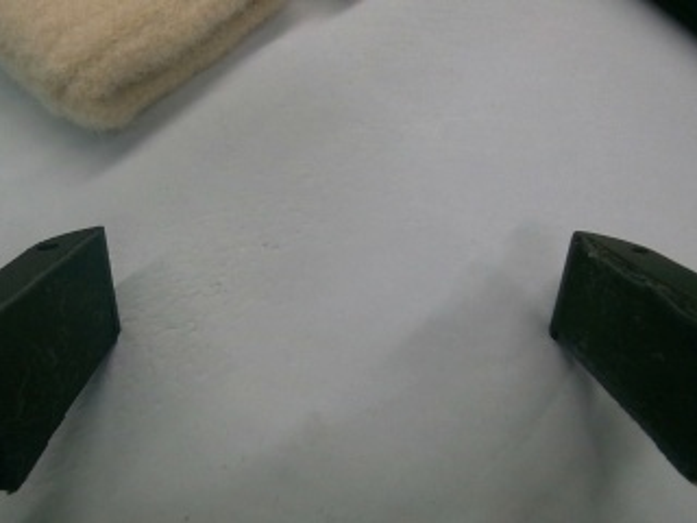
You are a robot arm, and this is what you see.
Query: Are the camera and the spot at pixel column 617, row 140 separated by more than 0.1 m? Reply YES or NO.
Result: YES.
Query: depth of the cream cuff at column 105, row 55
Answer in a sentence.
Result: The cream cuff at column 105, row 55 appears at a camera distance of 0.098 m.
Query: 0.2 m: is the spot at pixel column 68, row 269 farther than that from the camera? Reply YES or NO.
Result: NO.
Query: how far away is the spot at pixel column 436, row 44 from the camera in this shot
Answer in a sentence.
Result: From the lens, the spot at pixel column 436, row 44 is about 0.137 m away.
